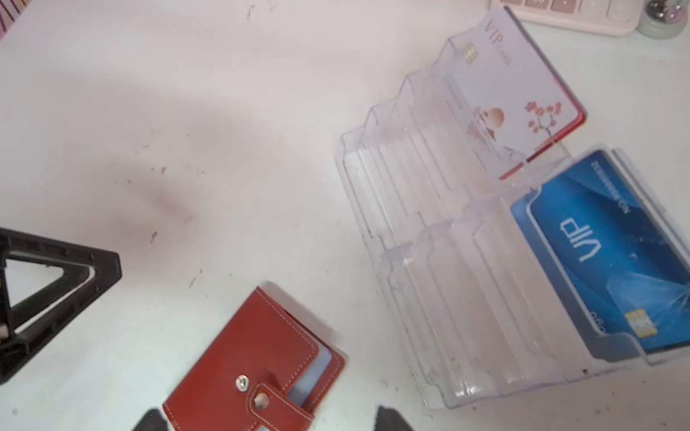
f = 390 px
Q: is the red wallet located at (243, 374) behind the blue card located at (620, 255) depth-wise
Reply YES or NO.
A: YES
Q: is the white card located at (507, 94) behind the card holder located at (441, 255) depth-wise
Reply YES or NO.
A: NO
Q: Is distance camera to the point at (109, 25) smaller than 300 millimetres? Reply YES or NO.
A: NO
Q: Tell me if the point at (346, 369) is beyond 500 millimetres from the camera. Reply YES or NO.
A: NO
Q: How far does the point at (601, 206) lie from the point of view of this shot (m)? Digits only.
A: 0.223
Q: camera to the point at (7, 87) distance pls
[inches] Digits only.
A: 14.9
